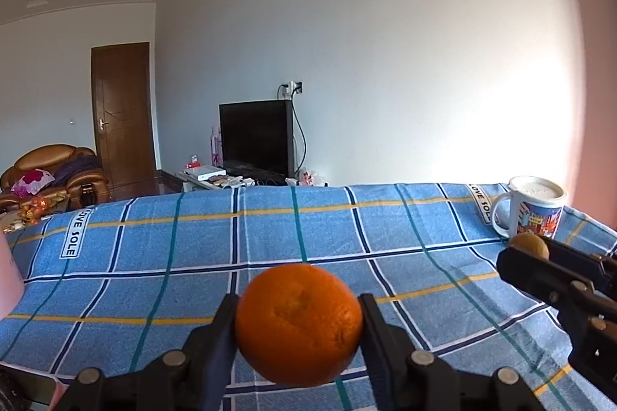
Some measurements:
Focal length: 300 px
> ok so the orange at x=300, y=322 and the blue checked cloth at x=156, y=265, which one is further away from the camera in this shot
The blue checked cloth
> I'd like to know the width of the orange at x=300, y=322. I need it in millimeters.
About 43 mm
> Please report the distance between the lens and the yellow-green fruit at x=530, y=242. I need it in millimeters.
About 118 mm
